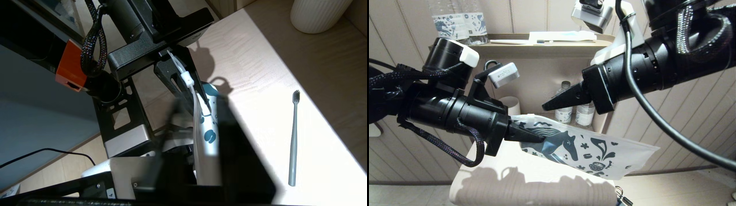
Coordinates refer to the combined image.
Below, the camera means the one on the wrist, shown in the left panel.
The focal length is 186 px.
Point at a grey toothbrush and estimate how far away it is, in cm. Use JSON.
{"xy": [293, 137], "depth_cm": 34.5}
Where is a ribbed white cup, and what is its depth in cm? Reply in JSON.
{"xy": [315, 14], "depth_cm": 34.9}
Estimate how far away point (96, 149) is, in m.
1.341
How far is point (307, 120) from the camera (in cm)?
34.9
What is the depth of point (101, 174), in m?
0.283
